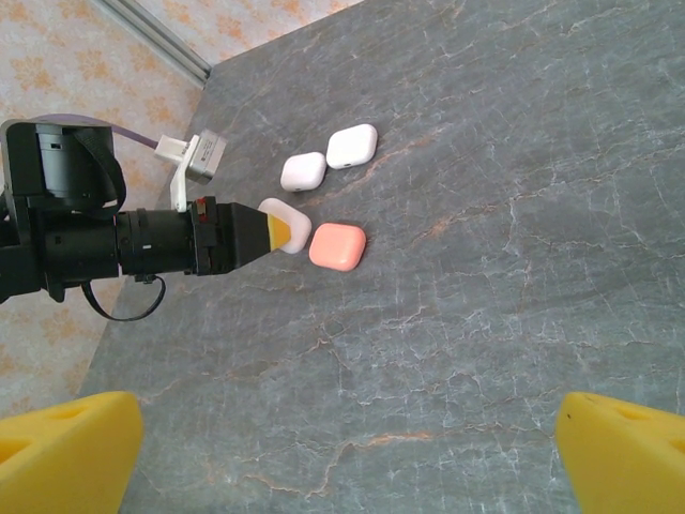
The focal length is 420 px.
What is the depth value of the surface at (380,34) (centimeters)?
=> 51.8
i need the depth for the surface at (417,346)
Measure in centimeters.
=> 33.2
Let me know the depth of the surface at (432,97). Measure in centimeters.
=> 42.4
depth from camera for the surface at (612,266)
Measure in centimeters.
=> 27.2
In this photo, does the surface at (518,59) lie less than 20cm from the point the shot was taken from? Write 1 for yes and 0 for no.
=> 0
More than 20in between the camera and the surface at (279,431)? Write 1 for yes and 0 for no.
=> 0
